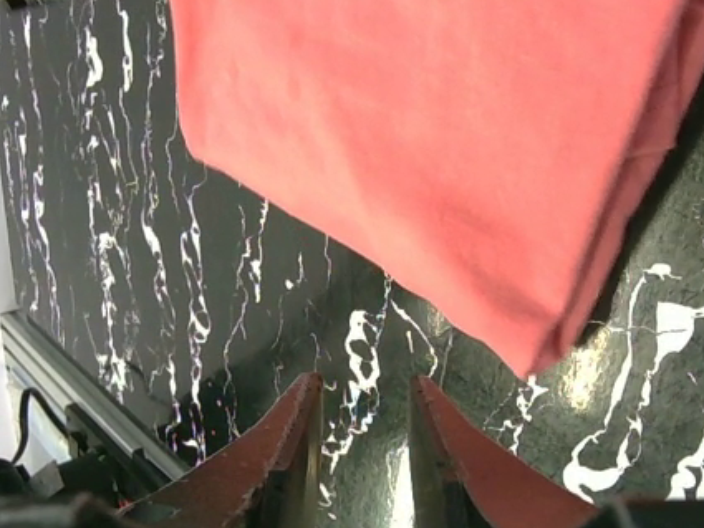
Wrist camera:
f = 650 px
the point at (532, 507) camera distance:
7.2 cm
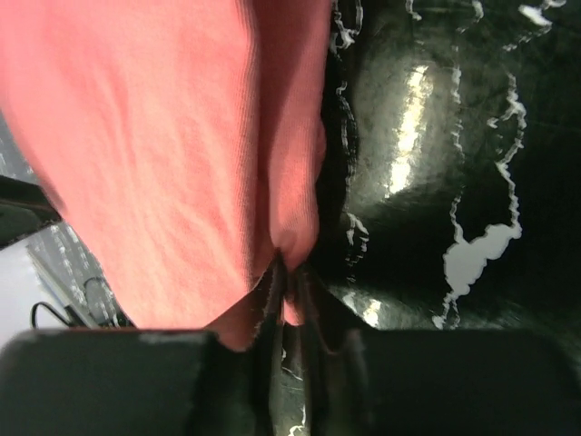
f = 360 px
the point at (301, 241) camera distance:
12.1 cm
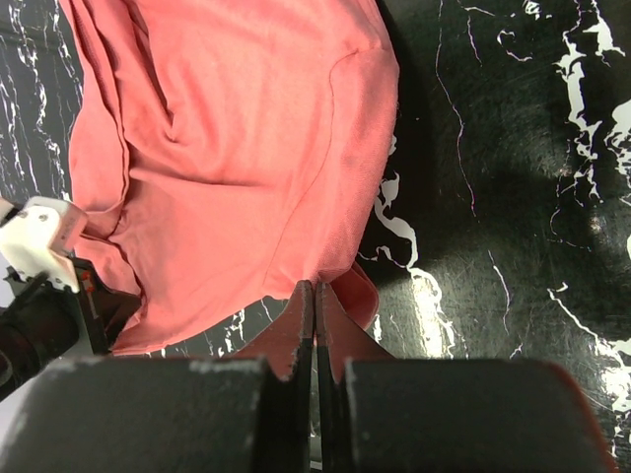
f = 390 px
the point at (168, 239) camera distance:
40.1 cm
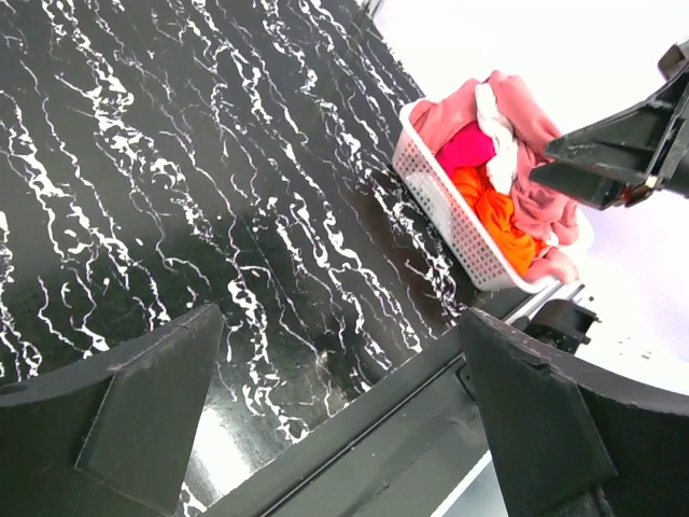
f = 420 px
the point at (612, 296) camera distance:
80.9 cm
